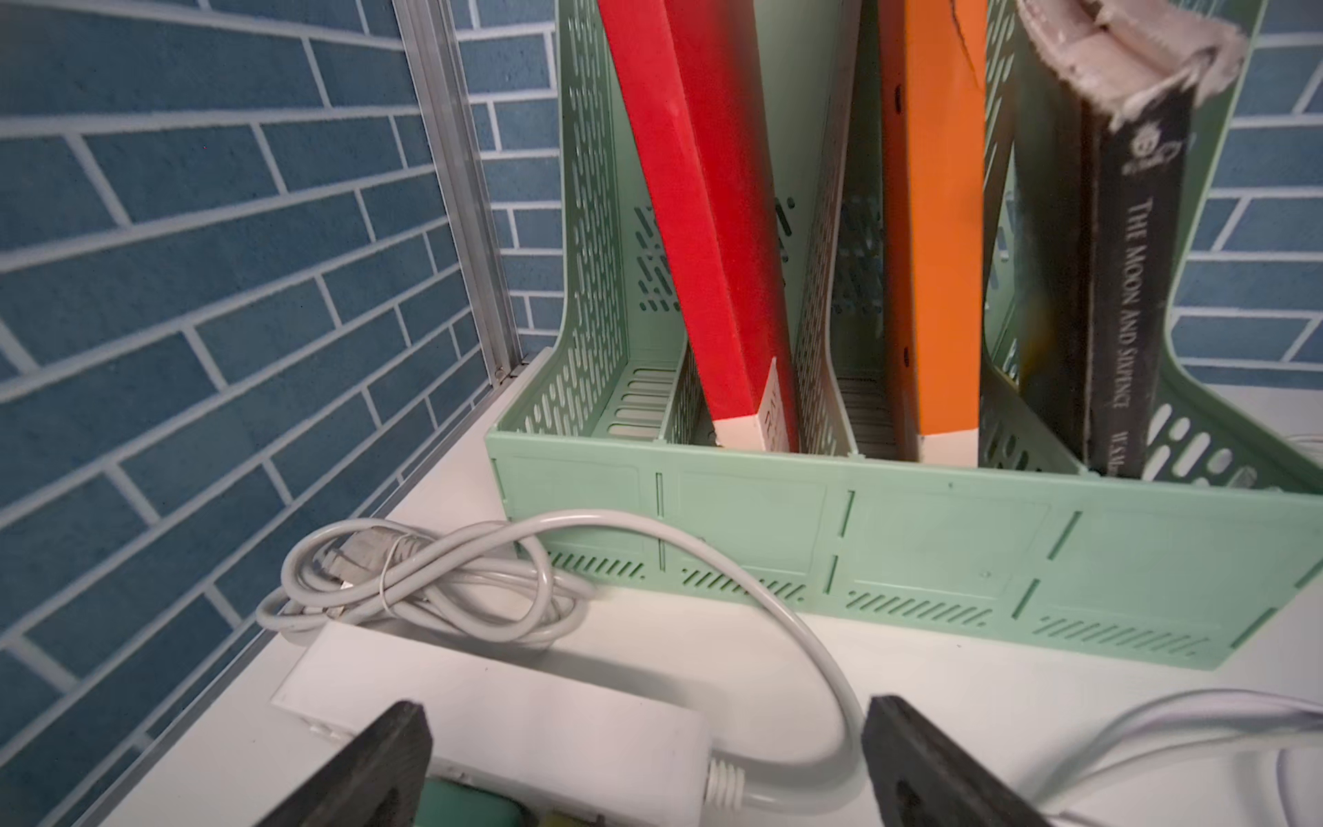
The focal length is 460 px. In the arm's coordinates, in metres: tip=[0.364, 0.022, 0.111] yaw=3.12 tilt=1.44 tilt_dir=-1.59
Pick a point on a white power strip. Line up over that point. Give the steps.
White power strip: at (499, 708)
Where the gripper would land: (658, 813)
Error right in the picture ≈ -0.052 m
Error up in the picture ≈ 0.027 m
Picture right, in the arm's axes = (cos(yaw), sin(yaw)) = (cos(3.12), sin(3.12)) = (-1.000, 0.022)
Picture up, in the arm's axes = (-sin(yaw), cos(yaw)) = (-0.022, -1.000)
Move = error right × picture right + error up × picture up = -0.052 × (-1.000, 0.022) + 0.027 × (-0.022, -1.000) = (0.051, -0.028) m
Target = tip + move = (0.364, 0.022) + (0.051, -0.028) = (0.415, -0.006) m
Length of the move = √(0.051² + (-0.028)²) = 0.058 m
Lined up before the move (within 0.02 m)? 0.058 ≥ 0.02, so no
